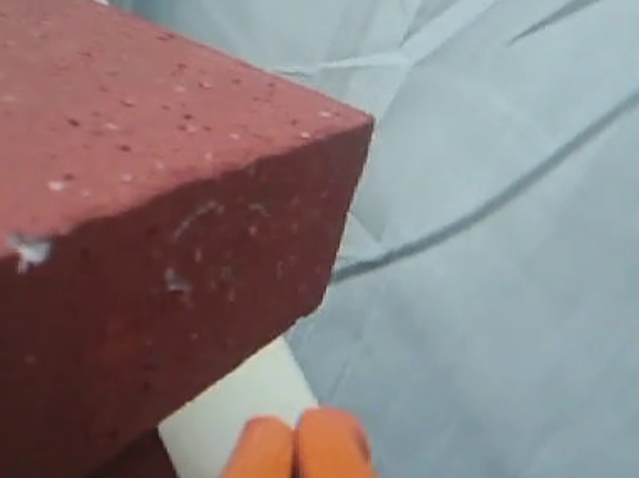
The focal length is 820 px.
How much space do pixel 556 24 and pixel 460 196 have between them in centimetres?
6.7

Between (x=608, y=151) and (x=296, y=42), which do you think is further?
(x=296, y=42)

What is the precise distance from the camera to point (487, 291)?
0.963 feet

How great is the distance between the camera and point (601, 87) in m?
0.259

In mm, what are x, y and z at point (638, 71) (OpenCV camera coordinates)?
(94, -50, 250)

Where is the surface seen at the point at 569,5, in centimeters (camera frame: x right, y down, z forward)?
(8.0, -7.4, 26.9)

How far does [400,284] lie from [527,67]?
0.097m

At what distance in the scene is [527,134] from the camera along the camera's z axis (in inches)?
11.07

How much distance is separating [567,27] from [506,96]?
31 mm

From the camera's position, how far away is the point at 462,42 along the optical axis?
0.305 metres

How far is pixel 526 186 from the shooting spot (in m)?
0.281

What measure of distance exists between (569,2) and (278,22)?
0.535ft

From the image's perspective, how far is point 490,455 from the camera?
0.291m

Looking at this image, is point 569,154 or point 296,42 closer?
point 569,154

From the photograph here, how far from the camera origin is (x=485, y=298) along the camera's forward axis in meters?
0.293

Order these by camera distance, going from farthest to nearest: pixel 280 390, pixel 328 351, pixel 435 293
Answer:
1. pixel 328 351
2. pixel 435 293
3. pixel 280 390

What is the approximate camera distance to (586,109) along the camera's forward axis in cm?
26.3
